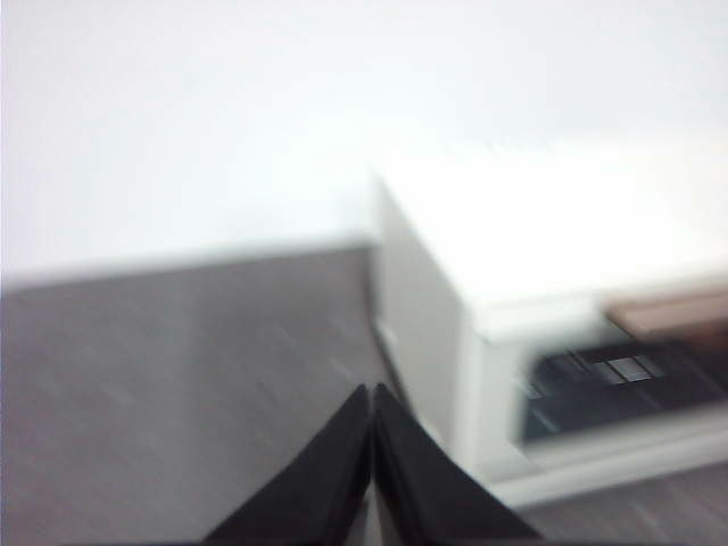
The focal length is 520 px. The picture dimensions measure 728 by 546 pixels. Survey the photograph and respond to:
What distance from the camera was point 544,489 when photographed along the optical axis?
1.264 ft

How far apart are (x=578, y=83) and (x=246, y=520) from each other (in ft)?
2.563

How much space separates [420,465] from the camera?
83 millimetres

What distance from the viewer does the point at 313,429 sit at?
1.528 feet

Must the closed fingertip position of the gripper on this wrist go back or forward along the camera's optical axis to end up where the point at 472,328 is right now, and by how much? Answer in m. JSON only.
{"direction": "forward", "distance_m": 0.170}

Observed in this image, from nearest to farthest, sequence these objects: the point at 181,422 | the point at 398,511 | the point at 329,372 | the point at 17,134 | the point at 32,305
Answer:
1. the point at 398,511
2. the point at 181,422
3. the point at 329,372
4. the point at 17,134
5. the point at 32,305

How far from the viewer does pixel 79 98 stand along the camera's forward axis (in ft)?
1.939

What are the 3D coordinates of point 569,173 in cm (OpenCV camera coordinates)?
(16.4, -8.4, 43.3)

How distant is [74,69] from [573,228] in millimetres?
554

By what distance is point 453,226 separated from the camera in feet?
1.164

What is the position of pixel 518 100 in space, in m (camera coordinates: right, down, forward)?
(0.200, -0.239, 0.714)

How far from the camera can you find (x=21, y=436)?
0.460m

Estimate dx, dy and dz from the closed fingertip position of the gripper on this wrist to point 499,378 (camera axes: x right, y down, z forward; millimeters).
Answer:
(78, 35, 197)

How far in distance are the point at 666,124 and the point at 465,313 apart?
27.32 inches

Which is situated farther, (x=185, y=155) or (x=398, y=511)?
(x=185, y=155)

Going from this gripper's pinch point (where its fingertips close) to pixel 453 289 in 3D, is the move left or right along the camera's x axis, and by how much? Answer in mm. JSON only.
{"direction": "right", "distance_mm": 45}

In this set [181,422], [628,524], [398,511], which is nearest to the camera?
[398,511]

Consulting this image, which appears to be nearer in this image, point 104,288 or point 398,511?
point 398,511

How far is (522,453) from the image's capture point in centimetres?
36.5

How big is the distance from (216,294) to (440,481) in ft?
2.013

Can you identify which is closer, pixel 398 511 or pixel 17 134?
pixel 398 511

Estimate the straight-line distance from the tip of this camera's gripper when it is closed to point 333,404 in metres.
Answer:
0.383

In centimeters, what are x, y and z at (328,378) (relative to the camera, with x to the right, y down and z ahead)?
(-4.5, 10.6, 52.2)

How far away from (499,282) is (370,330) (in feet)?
1.022

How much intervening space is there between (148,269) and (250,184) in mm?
184

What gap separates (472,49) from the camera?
0.665 m

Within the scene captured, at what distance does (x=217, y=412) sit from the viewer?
19.04 inches
